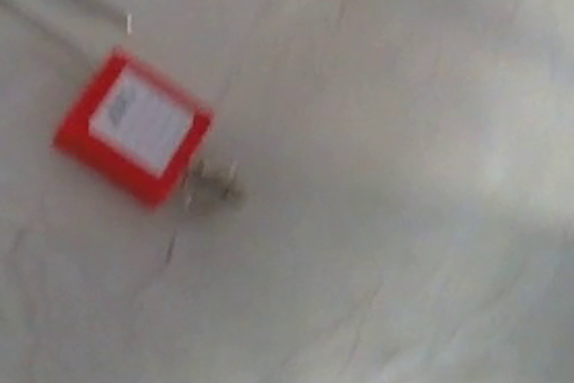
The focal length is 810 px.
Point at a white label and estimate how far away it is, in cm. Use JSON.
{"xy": [140, 120], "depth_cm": 28.7}
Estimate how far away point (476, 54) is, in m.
0.384
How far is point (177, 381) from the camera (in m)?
0.287
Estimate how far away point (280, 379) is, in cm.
30.1
